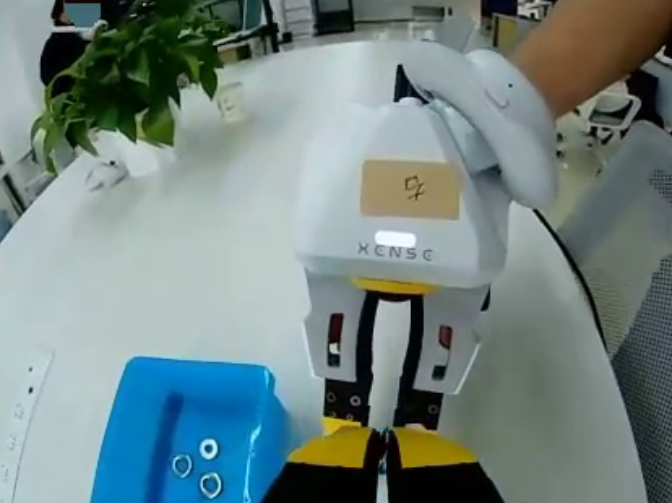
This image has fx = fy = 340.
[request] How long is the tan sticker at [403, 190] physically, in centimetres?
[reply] Approximately 2.5 centimetres
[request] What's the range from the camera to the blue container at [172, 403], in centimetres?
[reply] Approximately 22.4 centimetres
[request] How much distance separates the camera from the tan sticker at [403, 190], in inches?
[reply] Approximately 3.5 inches
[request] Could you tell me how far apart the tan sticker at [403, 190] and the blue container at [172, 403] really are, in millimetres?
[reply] Approximately 252 millimetres
